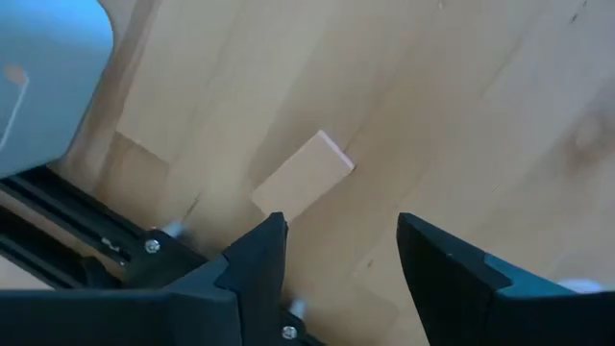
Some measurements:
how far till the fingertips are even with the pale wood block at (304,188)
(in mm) Roughly 86 mm
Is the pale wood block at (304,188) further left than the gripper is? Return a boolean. True
